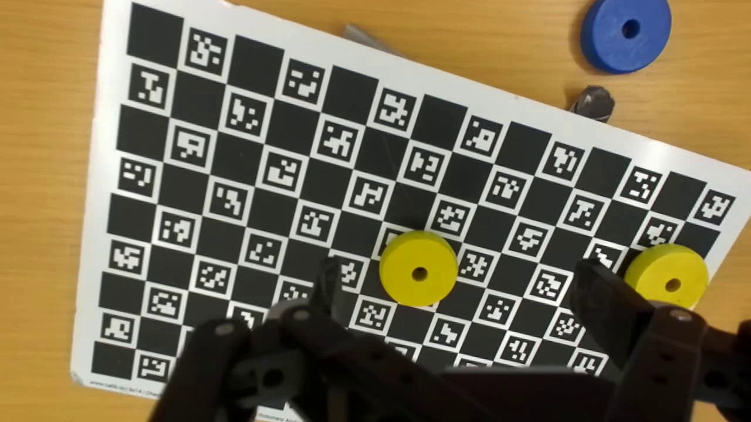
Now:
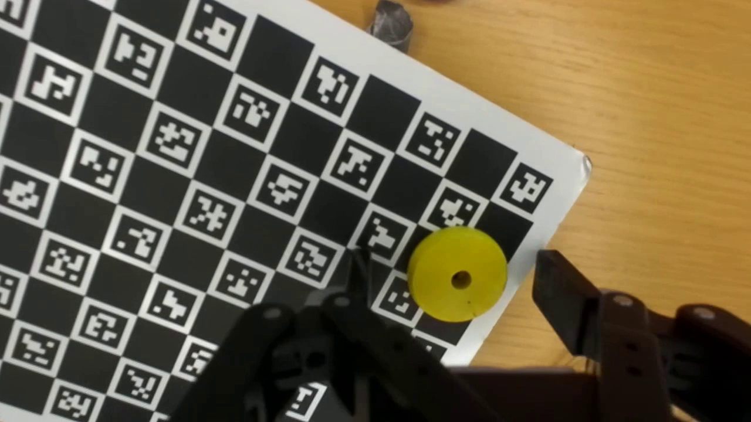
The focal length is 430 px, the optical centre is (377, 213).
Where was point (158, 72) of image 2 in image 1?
[441, 173]
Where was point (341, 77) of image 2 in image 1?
[572, 153]
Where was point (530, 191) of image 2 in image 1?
[718, 209]
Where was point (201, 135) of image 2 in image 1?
[470, 211]
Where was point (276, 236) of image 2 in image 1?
[522, 273]
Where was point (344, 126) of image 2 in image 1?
[573, 187]
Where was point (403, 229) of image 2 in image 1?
[618, 253]
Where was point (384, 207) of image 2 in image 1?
[603, 239]
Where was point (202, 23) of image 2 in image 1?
[472, 134]
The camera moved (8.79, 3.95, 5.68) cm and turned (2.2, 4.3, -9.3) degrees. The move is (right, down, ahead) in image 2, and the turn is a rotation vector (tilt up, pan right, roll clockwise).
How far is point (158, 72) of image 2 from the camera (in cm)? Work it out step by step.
Match in image 1: (441, 173)
Lens distortion: small
With the camera's turn undone = (441, 173) rotated by (-2.2, -4.3, 9.3) degrees = (413, 198)
Parallax in x = 413 − 158 = 255 px
Pixels from centre = 413 − 377 = 36 px
Depth = (focal length × move right − pixels from centre × move ahead) ÷ parallax = (430 × 8.79 − 36 × 5.68) ÷ 255 = (3779.7 − 204.48) ÷ 255 = 3575.22 ÷ 255 = 14.0 cm
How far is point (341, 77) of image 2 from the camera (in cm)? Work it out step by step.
Match in image 1: (572, 153)
Lens distortion: small
With the camera's turn undone = (572, 153) rotated by (-2.2, -4.3, 9.3) degrees = (539, 200)
Parallax in x = 539 − 341 = 198 px
Pixels from centre = 539 − 377 = 162 px
Depth = (focal length × move right − pixels from centre × move ahead) ÷ parallax = (430 × 8.79 − 162 × 5.68) ÷ 198 = (3779.7 − 920.16) ÷ 198 = 2859.54 ÷ 198 = 14.4 cm
